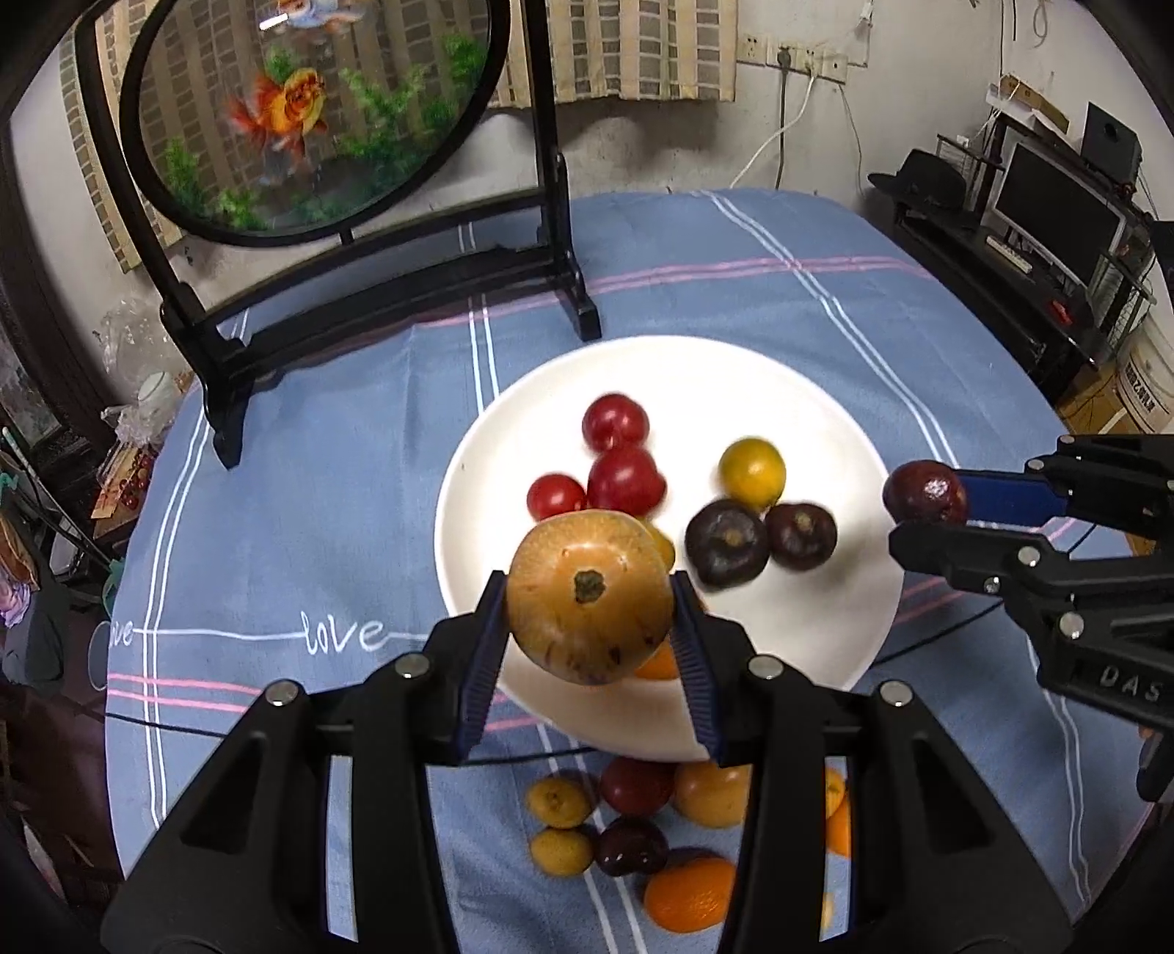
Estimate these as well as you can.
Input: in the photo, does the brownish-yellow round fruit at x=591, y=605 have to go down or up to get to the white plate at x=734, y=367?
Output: up
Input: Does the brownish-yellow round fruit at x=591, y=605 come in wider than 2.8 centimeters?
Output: yes
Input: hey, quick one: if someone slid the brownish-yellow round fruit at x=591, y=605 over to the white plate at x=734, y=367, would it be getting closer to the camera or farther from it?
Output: farther
